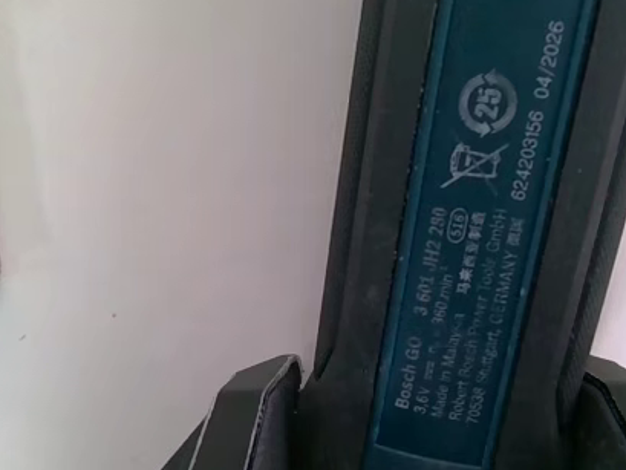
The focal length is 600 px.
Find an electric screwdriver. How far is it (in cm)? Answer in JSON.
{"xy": [507, 74], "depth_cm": 6.3}
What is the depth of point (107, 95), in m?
0.102
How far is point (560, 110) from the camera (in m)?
0.064
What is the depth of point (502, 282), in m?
0.068
